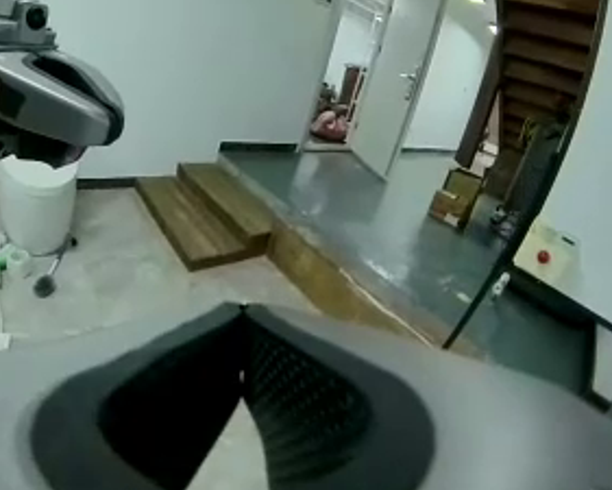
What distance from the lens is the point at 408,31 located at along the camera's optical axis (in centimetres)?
273.3

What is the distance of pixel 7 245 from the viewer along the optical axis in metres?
1.218

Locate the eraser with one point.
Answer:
(545, 253)

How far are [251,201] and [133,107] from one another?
1008 mm

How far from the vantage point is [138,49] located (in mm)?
1577

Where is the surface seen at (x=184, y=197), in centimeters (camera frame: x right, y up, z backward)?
(-80.9, 29.5, -208.2)

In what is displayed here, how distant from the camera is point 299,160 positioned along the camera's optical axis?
2.932 m

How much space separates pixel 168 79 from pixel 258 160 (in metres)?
1.000

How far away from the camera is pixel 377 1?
315.1 centimetres

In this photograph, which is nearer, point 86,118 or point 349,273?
point 86,118

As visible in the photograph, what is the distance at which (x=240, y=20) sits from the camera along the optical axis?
1.917 m

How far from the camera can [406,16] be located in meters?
2.717

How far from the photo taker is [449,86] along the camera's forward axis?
4.349m

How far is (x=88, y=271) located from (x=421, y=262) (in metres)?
1.774

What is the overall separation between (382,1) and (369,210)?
8.844ft

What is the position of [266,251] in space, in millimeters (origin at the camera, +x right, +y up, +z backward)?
(-232, -43, -2000)

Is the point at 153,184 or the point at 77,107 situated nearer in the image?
the point at 77,107

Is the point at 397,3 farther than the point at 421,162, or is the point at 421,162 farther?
the point at 421,162
